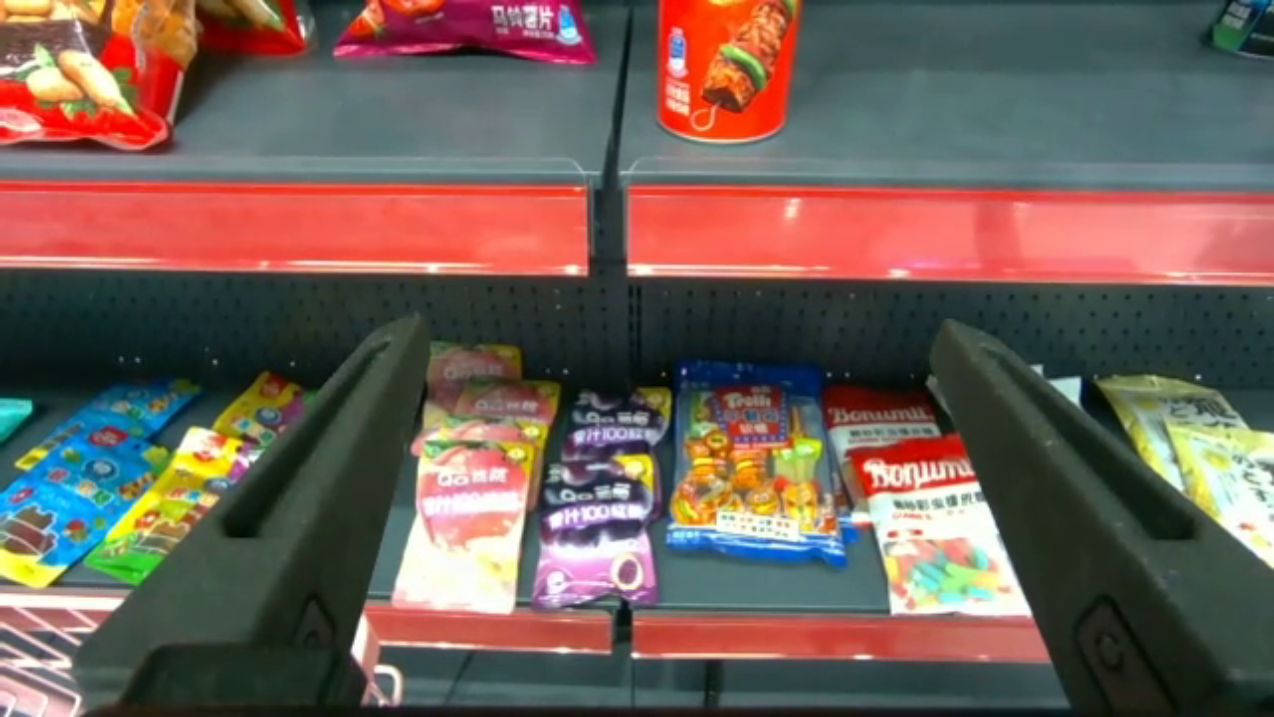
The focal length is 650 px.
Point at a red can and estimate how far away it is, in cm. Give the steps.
Location: (727, 38)
Edges: (659, 71), (791, 71)
Size in pixels = 791 − 659 = 132 px
Actual size ≈ 6.1 cm
Depth = focal length × actual size ÷ size in pixels = 650 × 6.1 ÷ 132 = 30.0 cm
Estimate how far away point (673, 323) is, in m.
0.711
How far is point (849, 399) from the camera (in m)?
0.723
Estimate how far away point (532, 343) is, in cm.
73.2
